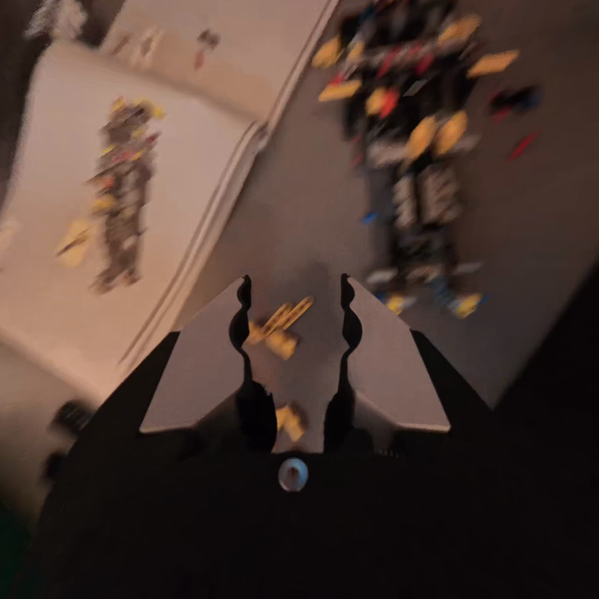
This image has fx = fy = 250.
What's the range from the camera to point (568,396), in centimetres? No need to be exact.
Answer: In camera coordinates, point (568,396) has a depth of 16 cm.
What's the range from the camera to point (92,218), in centimetres? No need to be exact.
Answer: In camera coordinates, point (92,218) has a depth of 22 cm.
What's the range from the camera to point (408,316), in centimetres? No need to be exact.
Answer: In camera coordinates, point (408,316) has a depth of 19 cm.
What's the range from the camera to point (243,359), in centimetres? No need to be exact.
Answer: In camera coordinates, point (243,359) has a depth of 8 cm.
What's the range from the camera to point (543,414), in centimetres? No need to be exact.
Answer: In camera coordinates, point (543,414) has a depth of 16 cm.
What's the range from the camera to point (134,231), in centimetres? No need to be exact.
Answer: In camera coordinates, point (134,231) has a depth of 22 cm.
what is distance between point (66,352) and point (408,316)
In centimetres, please. No need to be exact.
Answer: The 3D distance between point (66,352) and point (408,316) comes to 29 cm.
